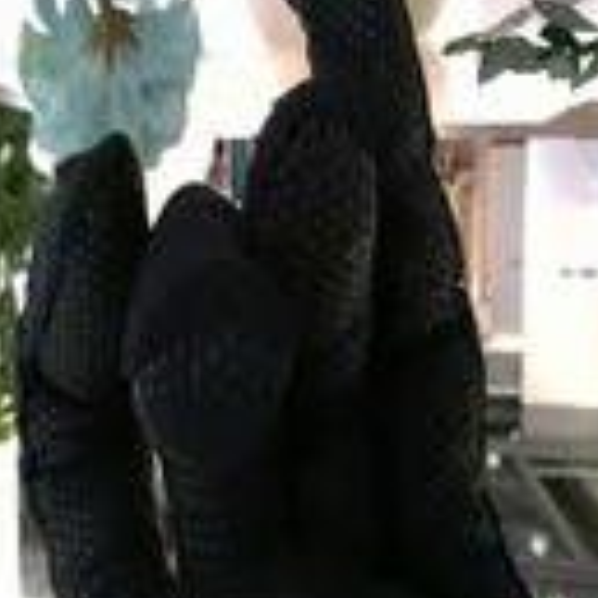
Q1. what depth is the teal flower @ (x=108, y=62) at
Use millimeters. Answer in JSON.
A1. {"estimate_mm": 127}

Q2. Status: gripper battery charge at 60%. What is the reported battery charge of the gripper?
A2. 60%

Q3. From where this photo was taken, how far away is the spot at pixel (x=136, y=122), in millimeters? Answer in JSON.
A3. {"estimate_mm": 130}

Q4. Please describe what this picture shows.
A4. The picture shows a dark, textured robotic or gloved hand in the foreground with a pale teal flower at the upper left, green leaves at the edges, and a blurred, bright indoor background.

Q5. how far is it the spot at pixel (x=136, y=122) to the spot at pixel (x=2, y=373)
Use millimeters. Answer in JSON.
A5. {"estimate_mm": 3013}

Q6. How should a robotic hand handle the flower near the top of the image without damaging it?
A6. It should be held gently, with minimal pressure, so that the thin petals are not crushed or torn.

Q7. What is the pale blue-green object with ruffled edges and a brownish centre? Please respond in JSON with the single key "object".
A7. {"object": "flower"}

